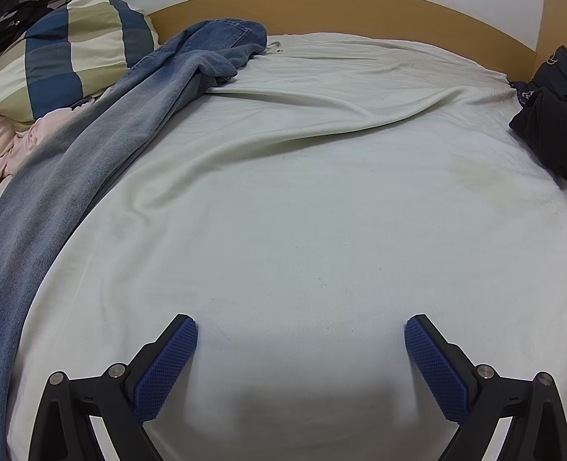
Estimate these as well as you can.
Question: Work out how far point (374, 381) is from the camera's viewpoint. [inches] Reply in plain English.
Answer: I'd estimate 3.4 in.

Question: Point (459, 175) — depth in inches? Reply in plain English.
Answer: Approximately 6.7 in.

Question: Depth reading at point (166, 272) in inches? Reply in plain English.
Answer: It's roughly 5.0 in from the lens.

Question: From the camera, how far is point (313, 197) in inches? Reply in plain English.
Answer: 6.2 in, roughly.

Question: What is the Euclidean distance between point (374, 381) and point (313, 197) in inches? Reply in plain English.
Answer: Just about 4.4 in.

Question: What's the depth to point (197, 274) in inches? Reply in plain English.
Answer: 5.0 in from the camera.

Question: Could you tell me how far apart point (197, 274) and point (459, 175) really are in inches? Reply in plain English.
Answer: It's about 8.2 in.

